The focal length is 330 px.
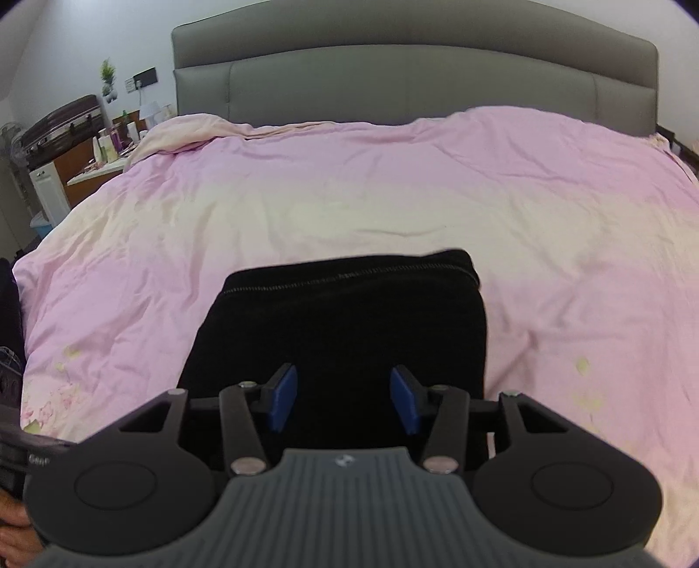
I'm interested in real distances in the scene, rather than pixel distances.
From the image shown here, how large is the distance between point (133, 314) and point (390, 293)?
0.35 metres

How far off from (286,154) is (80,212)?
1.709ft

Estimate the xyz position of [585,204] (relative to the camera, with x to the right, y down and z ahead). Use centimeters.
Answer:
(38.5, -14.3, 41.3)

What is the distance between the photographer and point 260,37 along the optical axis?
2.799ft

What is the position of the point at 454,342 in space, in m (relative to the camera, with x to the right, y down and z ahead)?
(0.059, 0.027, 0.174)

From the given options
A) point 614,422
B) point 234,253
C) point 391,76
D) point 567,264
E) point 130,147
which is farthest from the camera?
point 130,147

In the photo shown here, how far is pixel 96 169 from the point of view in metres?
1.19

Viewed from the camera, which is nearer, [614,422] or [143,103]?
[614,422]

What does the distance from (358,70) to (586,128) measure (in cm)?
66.3

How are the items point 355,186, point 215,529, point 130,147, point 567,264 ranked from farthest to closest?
1. point 130,147
2. point 355,186
3. point 567,264
4. point 215,529

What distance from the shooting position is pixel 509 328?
11.17 inches

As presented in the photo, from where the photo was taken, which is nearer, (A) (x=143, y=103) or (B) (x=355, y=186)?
(B) (x=355, y=186)

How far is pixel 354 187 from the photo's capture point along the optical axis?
0.53 m

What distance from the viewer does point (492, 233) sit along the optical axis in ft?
1.29

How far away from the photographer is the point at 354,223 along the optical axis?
44.2cm

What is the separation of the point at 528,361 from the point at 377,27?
1.01m

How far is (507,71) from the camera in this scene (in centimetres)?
69.8

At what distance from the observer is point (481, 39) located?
686mm

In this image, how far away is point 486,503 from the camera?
0.04 meters

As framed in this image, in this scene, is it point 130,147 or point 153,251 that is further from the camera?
point 130,147

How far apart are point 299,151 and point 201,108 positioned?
0.72 metres

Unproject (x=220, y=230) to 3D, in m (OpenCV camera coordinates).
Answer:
(-0.195, -0.096, 0.470)

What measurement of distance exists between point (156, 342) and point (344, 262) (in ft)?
0.80
